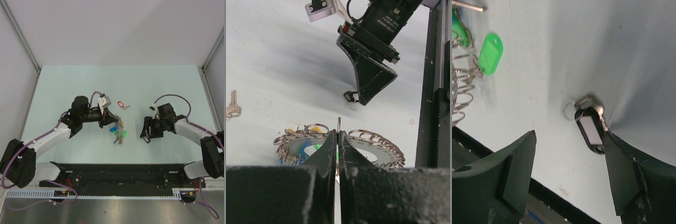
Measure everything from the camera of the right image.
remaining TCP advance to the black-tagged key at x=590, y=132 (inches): 0.4
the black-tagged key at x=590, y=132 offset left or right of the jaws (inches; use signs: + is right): 0.7
